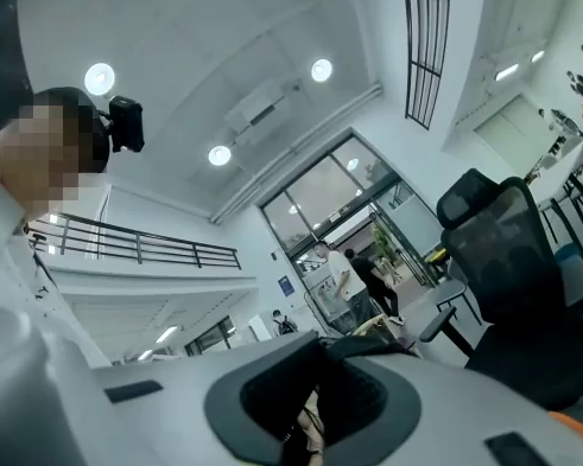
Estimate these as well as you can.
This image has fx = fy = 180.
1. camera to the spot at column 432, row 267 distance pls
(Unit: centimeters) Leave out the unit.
308.0
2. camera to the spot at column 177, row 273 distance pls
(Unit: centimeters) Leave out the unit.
306.8
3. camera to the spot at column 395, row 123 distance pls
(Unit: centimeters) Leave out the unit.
377.7
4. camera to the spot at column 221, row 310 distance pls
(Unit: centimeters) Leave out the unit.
510.1
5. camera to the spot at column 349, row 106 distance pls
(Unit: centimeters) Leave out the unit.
405.9
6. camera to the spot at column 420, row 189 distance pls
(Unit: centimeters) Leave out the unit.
328.9
